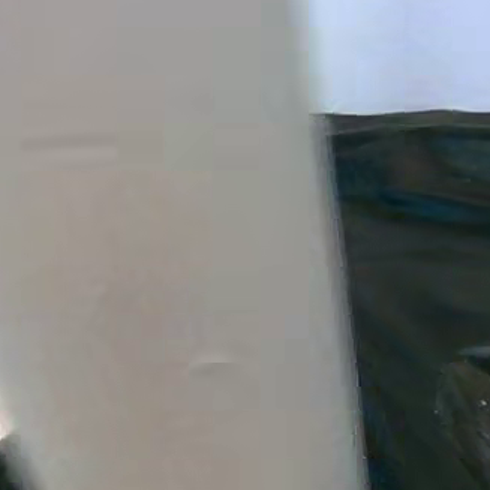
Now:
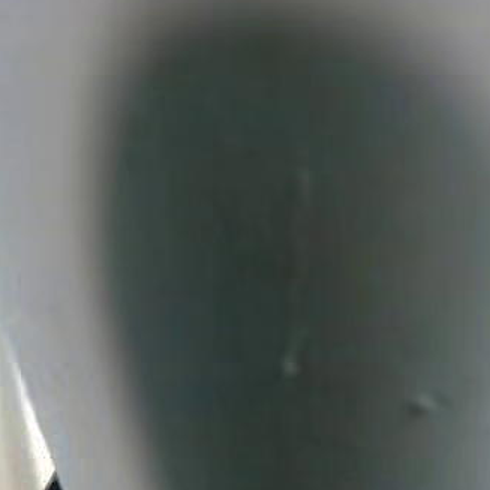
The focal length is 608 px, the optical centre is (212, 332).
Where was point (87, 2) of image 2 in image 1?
out of view
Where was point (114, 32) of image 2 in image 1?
out of view
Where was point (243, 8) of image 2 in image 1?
out of view
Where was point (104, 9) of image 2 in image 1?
out of view
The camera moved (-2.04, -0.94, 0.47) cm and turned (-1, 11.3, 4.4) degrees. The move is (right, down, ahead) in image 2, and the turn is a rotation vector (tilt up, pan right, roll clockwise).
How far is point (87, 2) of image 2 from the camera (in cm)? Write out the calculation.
Same point in image 1: out of view, so can't triangulate
Estimated depth ≈ 4.2 cm
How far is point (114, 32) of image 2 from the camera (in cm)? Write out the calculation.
Same point in image 1: out of view, so can't triangulate
Estimated depth ≈ 4.2 cm
